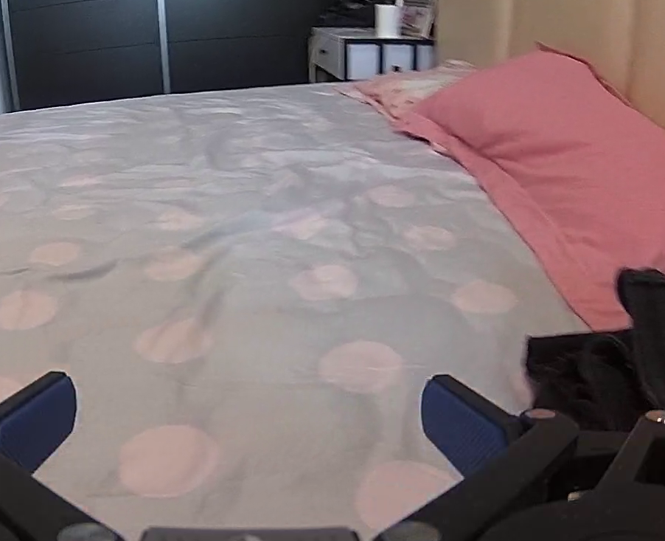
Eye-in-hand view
If I'm looking through this camera, how far away is pixel (x=571, y=232) (metres)? Round it. Answer: 0.69
Please tell me the depth of pixel (x=266, y=414) as seen from the camera. Report lengths in metres. Round it. Answer: 0.43
Give the depth of pixel (x=55, y=90) relative to the camera. Report lengths in metres. Round it. Answer: 2.25
Between pixel (x=183, y=444) and pixel (x=275, y=145), how much farther out is the latter (metres)? Round it. Answer: 0.69
Give the depth of pixel (x=237, y=259) relative to the camera. Report lengths in metres. Round it. Answer: 0.66
Can you measure pixel (x=571, y=232) to pixel (x=275, y=145) (metres)? Round it. Answer: 0.62
Along the viewing direction, how far away is pixel (x=267, y=393) (metres)? Round it. Answer: 0.45
